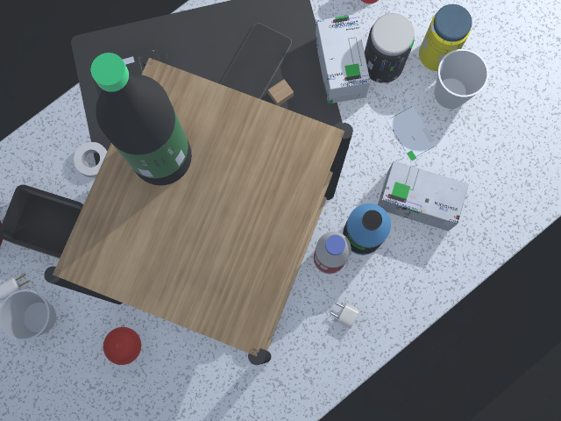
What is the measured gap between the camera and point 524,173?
1375mm

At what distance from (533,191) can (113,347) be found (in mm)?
759

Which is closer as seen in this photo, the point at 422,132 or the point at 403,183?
the point at 403,183

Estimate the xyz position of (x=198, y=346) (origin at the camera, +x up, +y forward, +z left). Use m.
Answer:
(-0.228, 1.324, 0.138)

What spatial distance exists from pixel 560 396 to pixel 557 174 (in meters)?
1.026

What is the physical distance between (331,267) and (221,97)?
38.0cm

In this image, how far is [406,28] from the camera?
1.277 meters

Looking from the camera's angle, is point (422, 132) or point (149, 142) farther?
point (422, 132)

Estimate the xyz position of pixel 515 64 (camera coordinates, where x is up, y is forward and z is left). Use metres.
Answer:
(0.262, 1.412, -0.422)

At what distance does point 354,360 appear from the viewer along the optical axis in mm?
1318

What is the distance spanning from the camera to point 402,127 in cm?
139.1

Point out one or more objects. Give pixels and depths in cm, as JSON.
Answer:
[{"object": "card", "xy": [412, 133], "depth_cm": 138.8}]

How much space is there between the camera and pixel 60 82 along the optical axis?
92.51 inches

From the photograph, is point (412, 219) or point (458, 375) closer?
point (412, 219)

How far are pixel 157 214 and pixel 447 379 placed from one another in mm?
1438

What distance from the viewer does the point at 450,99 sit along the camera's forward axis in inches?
52.49

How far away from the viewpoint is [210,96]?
99.7 cm

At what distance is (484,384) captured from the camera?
7.155 feet
